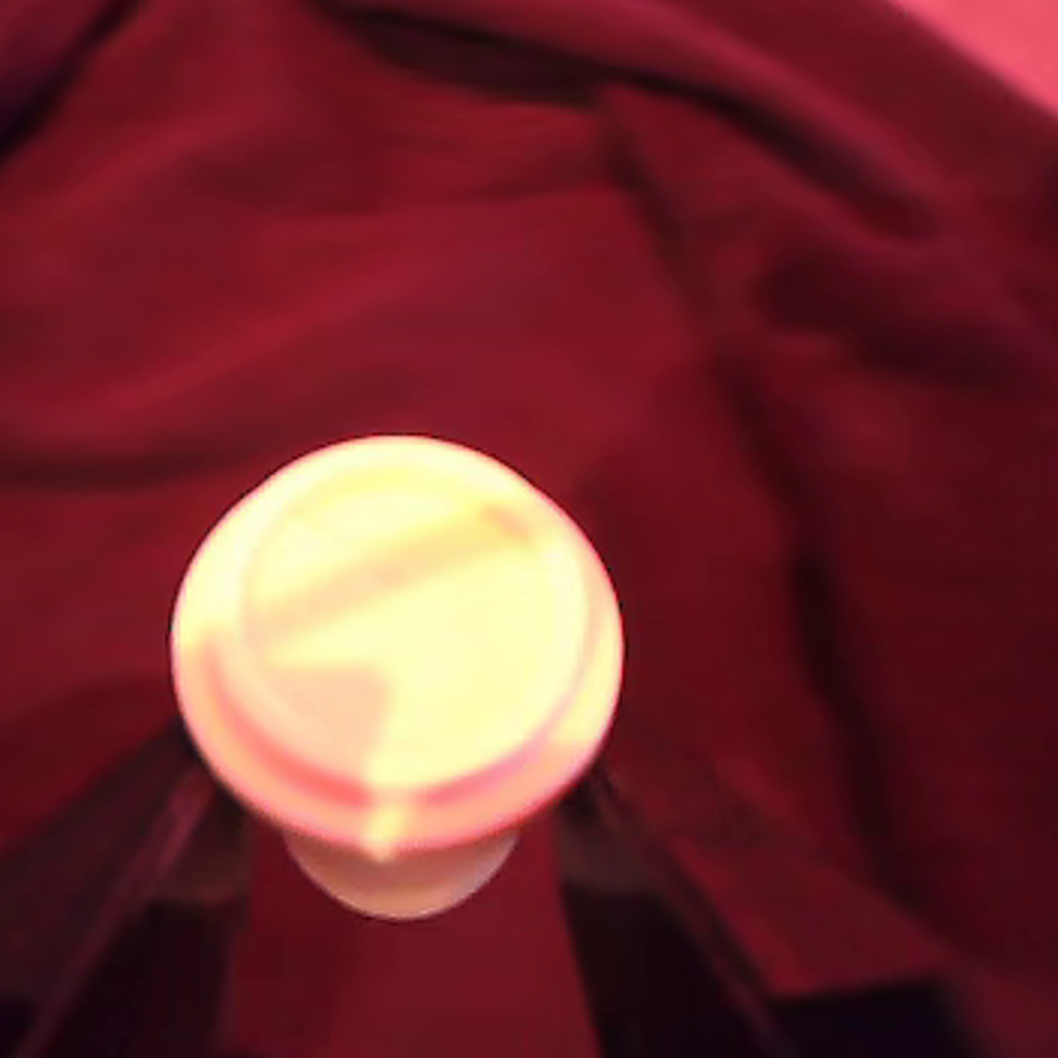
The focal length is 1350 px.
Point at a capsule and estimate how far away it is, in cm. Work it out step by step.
Location: (398, 644)
Edges: (241, 500), (548, 806)
Size in the image = √((548 − 241)² + (806 − 500)²) = 433 px
Actual size ≈ 3.5 cm
Distance = focal length × actual size ÷ size in the image = 1350 × 3.5 ÷ 433 = 10.9 cm
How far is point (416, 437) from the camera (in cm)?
29.1
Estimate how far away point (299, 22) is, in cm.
35.2
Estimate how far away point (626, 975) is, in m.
0.10
